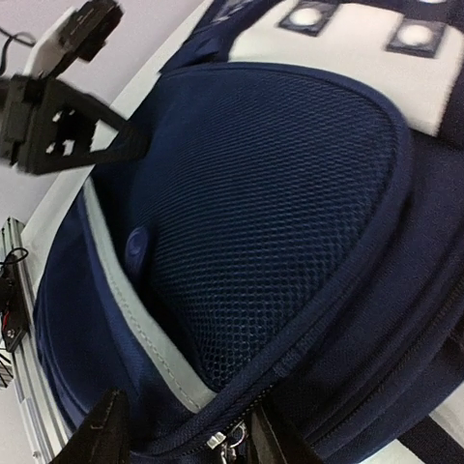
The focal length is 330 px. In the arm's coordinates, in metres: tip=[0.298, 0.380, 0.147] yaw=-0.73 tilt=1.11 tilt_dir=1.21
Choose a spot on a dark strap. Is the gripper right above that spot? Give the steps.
Dark strap: at (430, 444)
Spot straight below the gripper: (200, 399)
Gap right in the picture ≈ 0.070 m
Gap up in the picture ≈ -0.046 m
Picture right, in the arm's axes = (cos(yaw), sin(yaw)) = (cos(-0.73), sin(-0.73)) = (0.745, -0.667)
Picture up, in the arm's axes = (-sin(yaw), cos(yaw)) = (0.667, 0.745)
Move = gap right · picture right + gap up · picture up = 0.070 · (0.745, -0.667) + (-0.046) · (0.667, 0.745) = (0.021, -0.081) m
Target = tip + move = (0.298, 0.380) + (0.021, -0.081) = (0.319, 0.299) m
Length of the move = √(0.021² + (-0.081)²) = 0.084 m
Lined up (within 0.02 m)? 0.084 ≥ 0.02, so no
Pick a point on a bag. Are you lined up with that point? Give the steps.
Bag: at (300, 253)
Spot straight below the gripper: (200, 399)
Gap right in the picture ≈ 0.038 m
Gap up in the picture ≈ 0.037 m
Picture right, in the arm's axes = (cos(yaw), sin(yaw)) = (cos(-0.73), sin(-0.73)) = (0.745, -0.667)
Picture up, in the arm's axes = (-sin(yaw), cos(yaw)) = (0.667, 0.745)
Move = gap right · picture right + gap up · picture up = 0.038 · (0.745, -0.667) + 0.037 · (0.667, 0.745) = (0.053, 0.002) m
Target = tip + move = (0.298, 0.380) + (0.053, 0.002) = (0.351, 0.382) m
Length of the move = √(0.053² + 0.002²) = 0.053 m
Lined up (within 0.02 m)? 0.053 ≥ 0.02, so no
